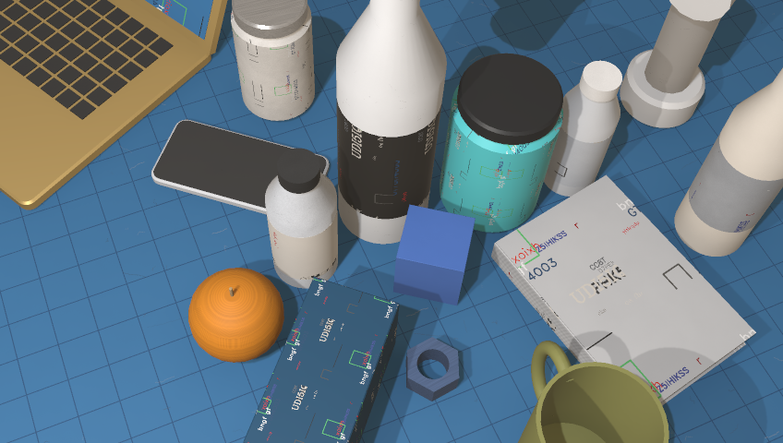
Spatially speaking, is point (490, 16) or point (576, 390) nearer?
point (576, 390)

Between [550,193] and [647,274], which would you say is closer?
[647,274]

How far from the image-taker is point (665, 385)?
0.709 m

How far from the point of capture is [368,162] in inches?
27.25

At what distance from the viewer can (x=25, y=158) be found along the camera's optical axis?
0.805 meters

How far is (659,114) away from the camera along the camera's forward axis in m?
0.844

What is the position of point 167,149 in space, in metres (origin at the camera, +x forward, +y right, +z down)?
(0.820, -0.193, -0.062)

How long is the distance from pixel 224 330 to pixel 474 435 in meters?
0.200

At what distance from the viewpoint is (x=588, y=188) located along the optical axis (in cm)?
79.8

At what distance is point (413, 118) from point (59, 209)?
1.090 feet

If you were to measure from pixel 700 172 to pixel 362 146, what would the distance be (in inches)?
10.90

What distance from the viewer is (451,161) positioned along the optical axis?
29.46 inches

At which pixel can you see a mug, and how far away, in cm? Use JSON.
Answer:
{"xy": [591, 403], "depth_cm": 67.1}

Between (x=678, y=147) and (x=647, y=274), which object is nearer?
(x=647, y=274)

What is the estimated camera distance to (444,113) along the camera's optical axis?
33.94 inches

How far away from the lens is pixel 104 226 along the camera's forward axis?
788 mm

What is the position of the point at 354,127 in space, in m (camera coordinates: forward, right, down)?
(0.667, -0.026, -0.066)

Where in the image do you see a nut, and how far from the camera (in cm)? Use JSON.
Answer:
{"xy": [438, 354], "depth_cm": 72.7}

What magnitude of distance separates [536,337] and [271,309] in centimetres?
21.2
